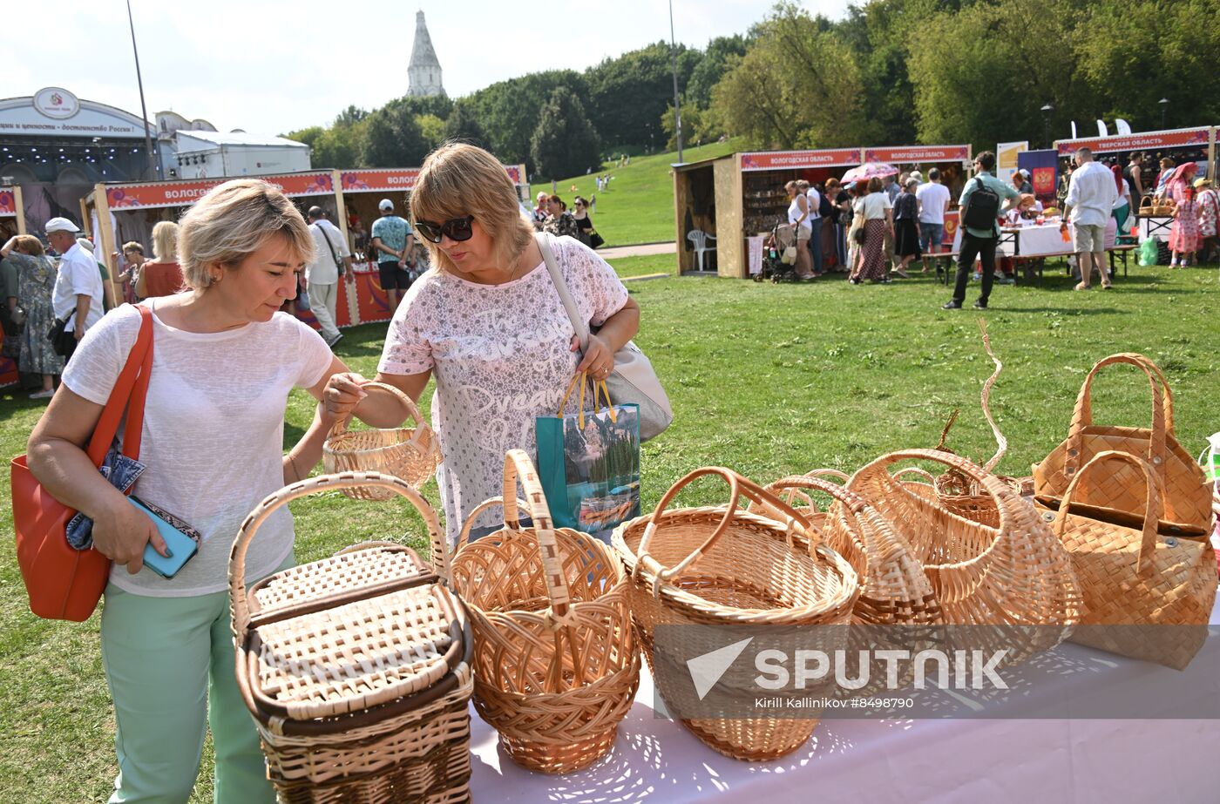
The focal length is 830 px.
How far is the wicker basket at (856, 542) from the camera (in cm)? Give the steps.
Opposite edges: (808, 474), (907, 624)
Actual size ≈ 32.9 cm
Apparent size = √((907 − 808)² + (624 − 474)²) = 180 px
Depth = focal length × actual size / apparent size = 830 × 32.9 / 180 = 151.7 cm
